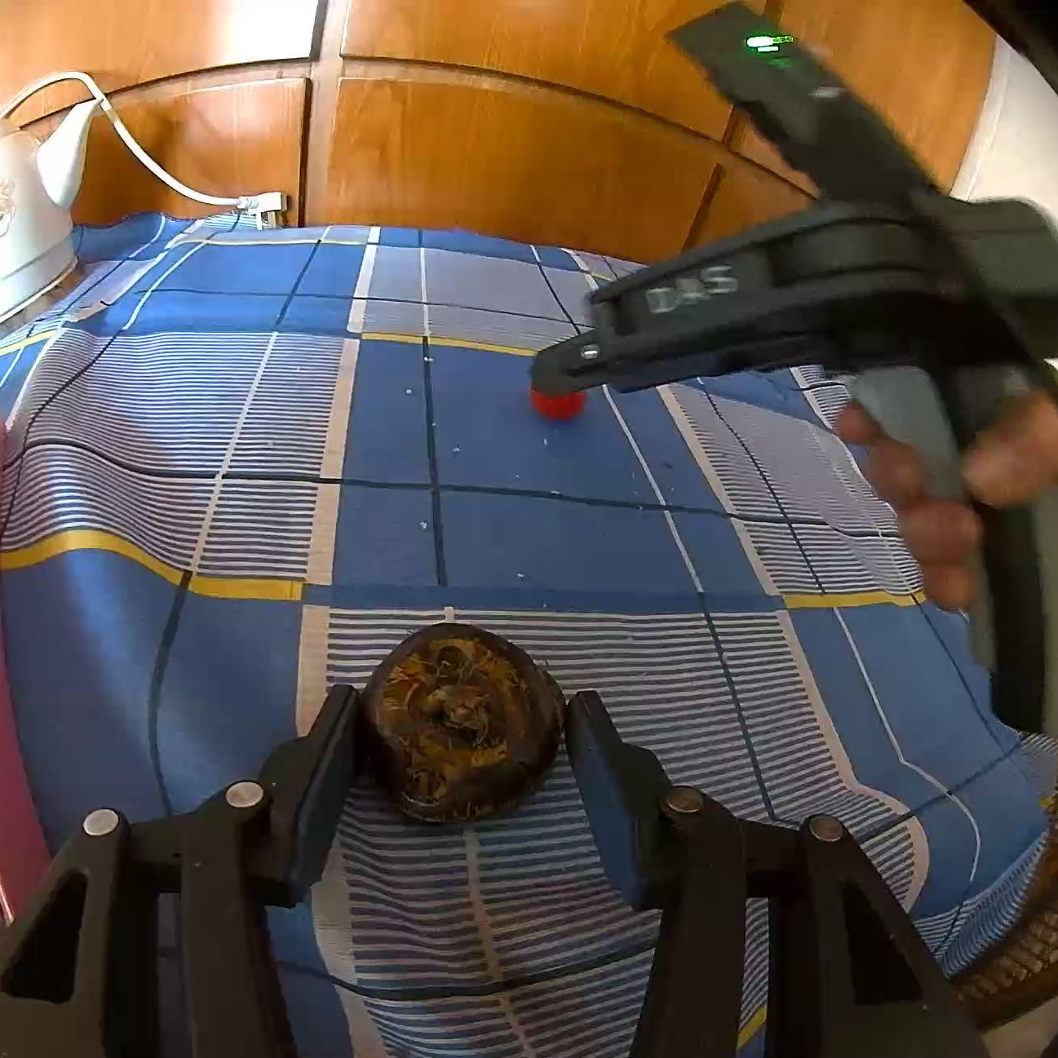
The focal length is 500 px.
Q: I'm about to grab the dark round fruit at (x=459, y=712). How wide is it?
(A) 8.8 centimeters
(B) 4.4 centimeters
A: (B) 4.4 centimeters
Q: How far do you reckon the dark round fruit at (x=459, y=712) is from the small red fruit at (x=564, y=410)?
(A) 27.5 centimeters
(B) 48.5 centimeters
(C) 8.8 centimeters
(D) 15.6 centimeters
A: (D) 15.6 centimeters
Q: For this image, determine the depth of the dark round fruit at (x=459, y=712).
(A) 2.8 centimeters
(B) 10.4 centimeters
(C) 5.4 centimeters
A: (B) 10.4 centimeters
